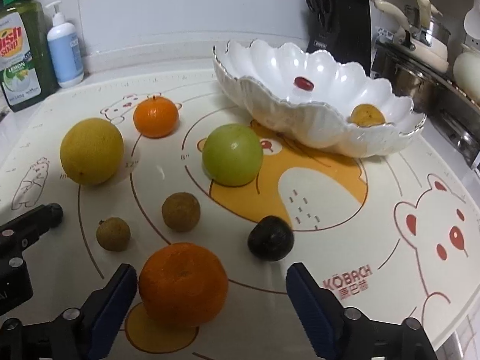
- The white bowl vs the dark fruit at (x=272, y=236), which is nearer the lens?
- The dark fruit
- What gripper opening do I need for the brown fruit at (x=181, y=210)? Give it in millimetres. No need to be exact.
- 25 millimeters
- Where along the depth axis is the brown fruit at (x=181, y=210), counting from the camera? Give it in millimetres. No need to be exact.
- 148 millimeters
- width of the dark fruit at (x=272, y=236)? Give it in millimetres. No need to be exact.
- 27 millimeters
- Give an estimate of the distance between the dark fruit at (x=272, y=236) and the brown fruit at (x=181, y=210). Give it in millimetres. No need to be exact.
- 59 millimeters
